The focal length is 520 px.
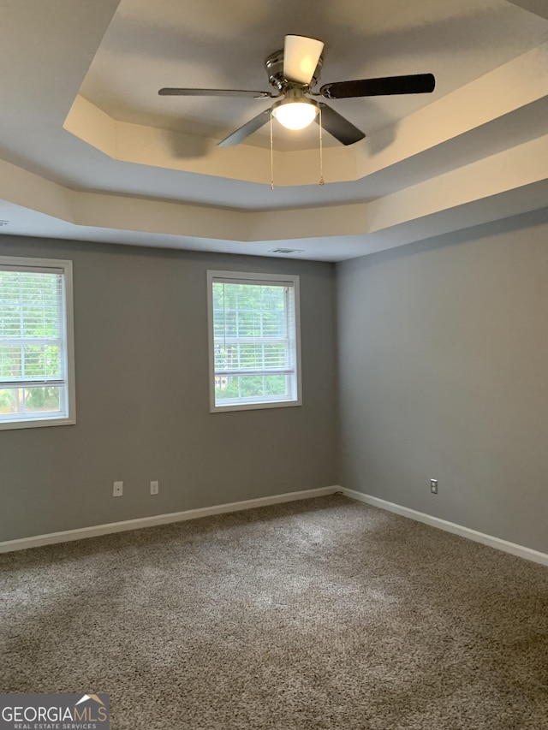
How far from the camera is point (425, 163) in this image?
324cm

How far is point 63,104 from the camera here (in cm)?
237

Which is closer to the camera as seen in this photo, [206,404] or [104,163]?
[104,163]

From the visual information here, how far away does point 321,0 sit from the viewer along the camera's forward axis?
2041 millimetres

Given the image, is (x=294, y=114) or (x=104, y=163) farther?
(x=104, y=163)

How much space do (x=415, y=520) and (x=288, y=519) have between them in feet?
3.60

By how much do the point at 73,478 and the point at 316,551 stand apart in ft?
6.62

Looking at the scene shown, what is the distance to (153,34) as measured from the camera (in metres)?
2.20

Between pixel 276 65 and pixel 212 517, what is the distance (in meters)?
3.63

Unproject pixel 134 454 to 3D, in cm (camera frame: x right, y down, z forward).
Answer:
(-119, 76, 445)

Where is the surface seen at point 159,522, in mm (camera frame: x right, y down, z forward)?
(-993, 1368, 4520)

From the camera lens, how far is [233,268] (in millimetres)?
4910

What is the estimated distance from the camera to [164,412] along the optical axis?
4.58m

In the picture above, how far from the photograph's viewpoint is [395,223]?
12.7 ft

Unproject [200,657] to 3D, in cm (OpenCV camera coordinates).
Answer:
(-35, 139, 247)

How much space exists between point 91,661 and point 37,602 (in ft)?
2.71

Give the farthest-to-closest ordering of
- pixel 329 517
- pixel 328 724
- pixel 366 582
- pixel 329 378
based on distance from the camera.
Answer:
pixel 329 378 → pixel 329 517 → pixel 366 582 → pixel 328 724

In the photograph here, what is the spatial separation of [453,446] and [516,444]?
570mm

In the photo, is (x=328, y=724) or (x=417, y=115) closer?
(x=328, y=724)

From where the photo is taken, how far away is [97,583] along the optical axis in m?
3.33

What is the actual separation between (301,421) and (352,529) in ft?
4.31

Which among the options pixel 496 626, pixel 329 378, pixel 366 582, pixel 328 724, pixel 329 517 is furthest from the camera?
pixel 329 378

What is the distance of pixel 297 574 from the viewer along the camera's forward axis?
3.41 meters
